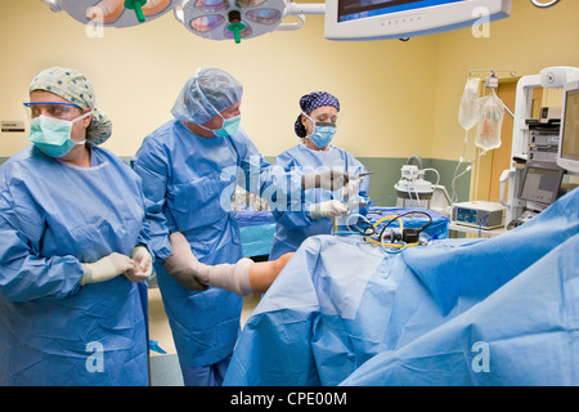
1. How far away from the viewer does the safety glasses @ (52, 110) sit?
It's roughly 1.65 meters from the lens.
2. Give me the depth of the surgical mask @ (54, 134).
It's roughly 1.62 meters from the lens.
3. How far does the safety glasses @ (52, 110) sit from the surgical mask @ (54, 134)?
approx 0.09 meters
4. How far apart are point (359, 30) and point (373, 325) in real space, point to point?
It's about 0.70 meters.
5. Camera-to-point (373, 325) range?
The depth is 1.35 meters.
